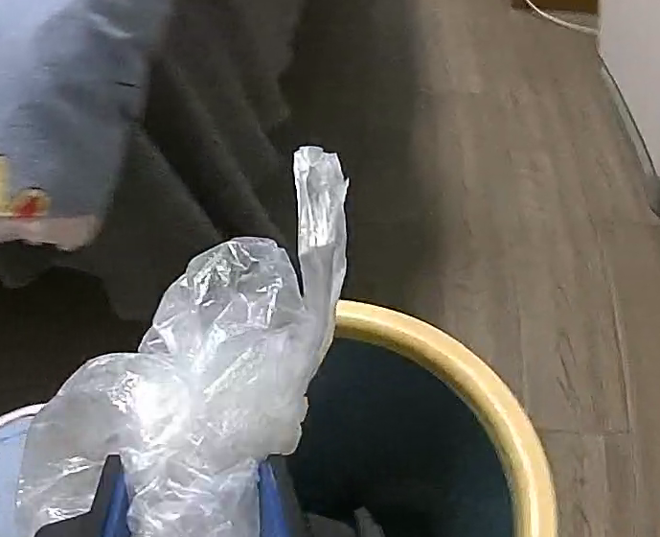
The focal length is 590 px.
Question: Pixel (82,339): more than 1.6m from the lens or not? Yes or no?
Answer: no

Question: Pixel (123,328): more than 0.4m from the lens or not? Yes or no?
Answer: yes

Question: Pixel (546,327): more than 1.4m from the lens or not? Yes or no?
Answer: no

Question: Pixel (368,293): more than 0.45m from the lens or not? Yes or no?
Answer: yes

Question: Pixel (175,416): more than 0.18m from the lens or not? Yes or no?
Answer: no

